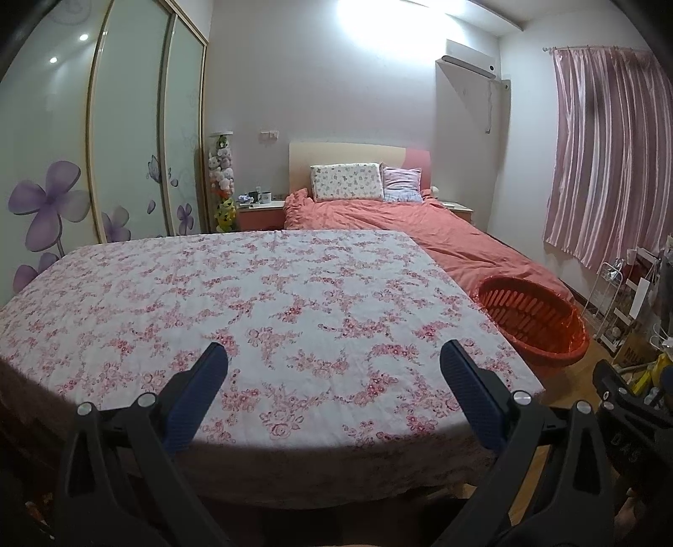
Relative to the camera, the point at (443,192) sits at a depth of 2.70 metres.
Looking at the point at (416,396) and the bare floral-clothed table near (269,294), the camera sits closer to the point at (416,396).
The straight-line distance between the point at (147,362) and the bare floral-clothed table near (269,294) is 0.21 metres.
